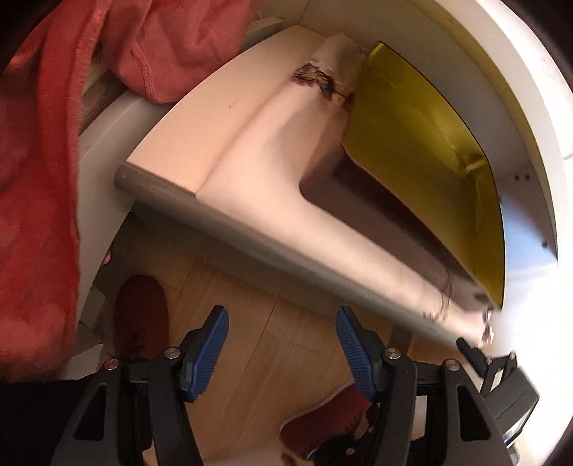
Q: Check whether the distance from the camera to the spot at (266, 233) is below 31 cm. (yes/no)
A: yes
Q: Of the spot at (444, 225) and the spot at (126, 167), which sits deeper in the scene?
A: the spot at (444, 225)
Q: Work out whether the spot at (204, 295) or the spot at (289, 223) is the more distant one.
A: the spot at (204, 295)
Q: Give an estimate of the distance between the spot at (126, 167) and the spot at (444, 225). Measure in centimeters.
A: around 31.7 cm
